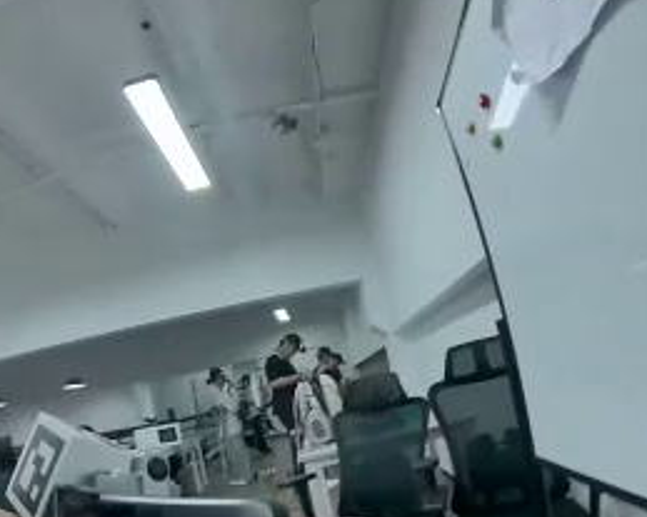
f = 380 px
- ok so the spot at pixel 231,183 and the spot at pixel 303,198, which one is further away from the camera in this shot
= spot at pixel 303,198
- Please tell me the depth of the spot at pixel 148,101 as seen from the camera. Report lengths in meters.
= 2.16
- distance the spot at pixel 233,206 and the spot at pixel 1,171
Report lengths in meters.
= 2.37
